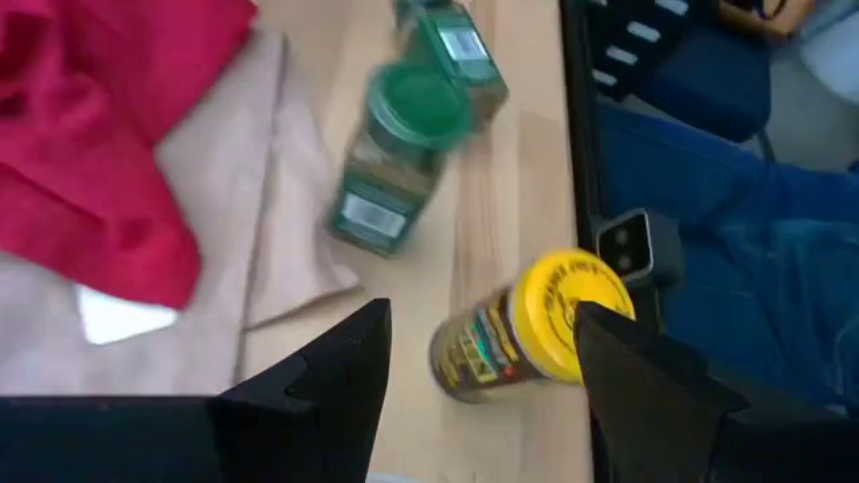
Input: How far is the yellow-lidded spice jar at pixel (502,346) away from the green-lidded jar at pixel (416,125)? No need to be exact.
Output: 4 inches
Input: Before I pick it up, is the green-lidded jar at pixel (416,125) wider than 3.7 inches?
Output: no
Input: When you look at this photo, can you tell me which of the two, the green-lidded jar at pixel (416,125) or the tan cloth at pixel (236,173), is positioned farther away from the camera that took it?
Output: the tan cloth
